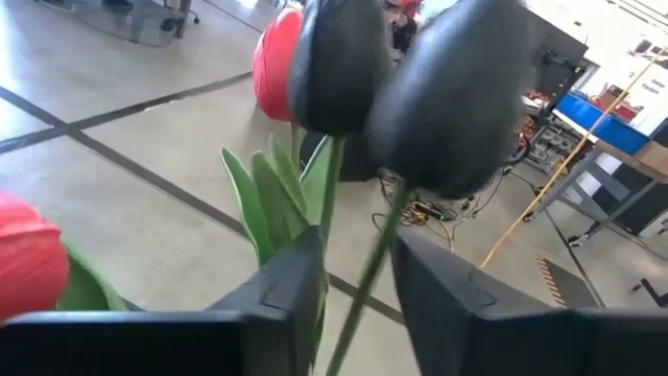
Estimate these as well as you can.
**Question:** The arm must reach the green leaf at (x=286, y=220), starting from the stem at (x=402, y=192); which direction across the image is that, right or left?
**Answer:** left

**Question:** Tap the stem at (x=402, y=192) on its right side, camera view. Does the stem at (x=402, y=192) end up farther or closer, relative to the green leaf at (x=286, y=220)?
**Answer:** closer

